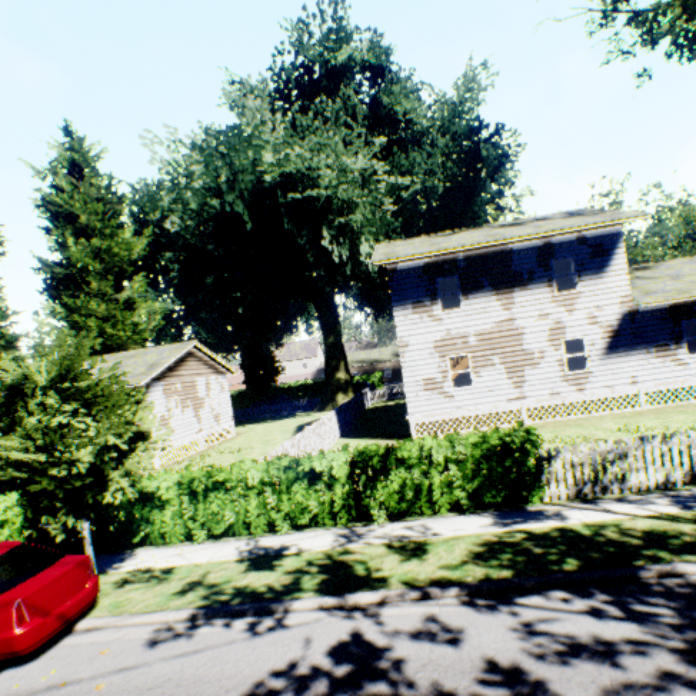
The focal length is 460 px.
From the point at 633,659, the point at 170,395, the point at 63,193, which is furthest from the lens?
the point at 63,193

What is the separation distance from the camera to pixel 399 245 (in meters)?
24.0

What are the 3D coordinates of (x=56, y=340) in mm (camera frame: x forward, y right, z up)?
(9147, -5612, 105)

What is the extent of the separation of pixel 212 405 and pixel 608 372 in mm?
23379

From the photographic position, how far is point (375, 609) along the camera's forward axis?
692 centimetres

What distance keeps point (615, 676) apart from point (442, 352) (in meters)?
16.2

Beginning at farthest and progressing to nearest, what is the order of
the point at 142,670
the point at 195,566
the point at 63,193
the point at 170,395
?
the point at 63,193 > the point at 170,395 > the point at 195,566 > the point at 142,670

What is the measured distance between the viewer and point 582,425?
18127 mm

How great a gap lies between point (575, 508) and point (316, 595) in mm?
5776

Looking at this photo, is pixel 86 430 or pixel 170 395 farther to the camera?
pixel 170 395

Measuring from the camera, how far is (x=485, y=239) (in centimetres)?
1992

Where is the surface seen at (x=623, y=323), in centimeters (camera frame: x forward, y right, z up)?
(1938, 1198, 102)

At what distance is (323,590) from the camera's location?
298 inches

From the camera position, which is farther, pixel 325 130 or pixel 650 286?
pixel 325 130

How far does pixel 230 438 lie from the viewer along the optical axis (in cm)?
3238

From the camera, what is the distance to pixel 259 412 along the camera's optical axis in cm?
4438

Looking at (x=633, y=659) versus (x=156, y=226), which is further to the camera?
(x=156, y=226)

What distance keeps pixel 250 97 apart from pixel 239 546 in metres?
37.9

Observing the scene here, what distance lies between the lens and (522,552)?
7754 millimetres

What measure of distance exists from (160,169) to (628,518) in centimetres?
4183

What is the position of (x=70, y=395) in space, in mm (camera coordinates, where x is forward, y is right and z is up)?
(9184, -5408, -954)

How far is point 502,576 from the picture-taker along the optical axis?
704 centimetres

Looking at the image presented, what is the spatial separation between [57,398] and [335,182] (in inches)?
995
